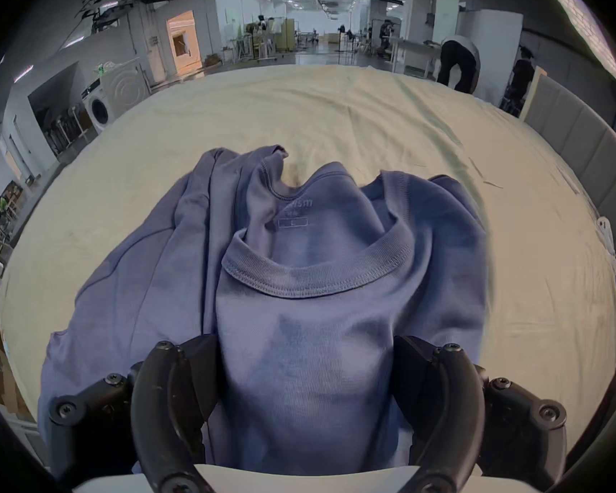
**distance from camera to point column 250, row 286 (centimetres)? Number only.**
11.3

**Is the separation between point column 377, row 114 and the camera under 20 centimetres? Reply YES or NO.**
NO

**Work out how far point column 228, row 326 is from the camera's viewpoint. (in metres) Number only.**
0.100

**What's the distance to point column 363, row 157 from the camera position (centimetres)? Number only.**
20.4

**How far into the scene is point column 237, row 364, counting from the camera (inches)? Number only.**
3.5

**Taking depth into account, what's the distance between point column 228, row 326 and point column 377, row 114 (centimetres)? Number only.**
34.9

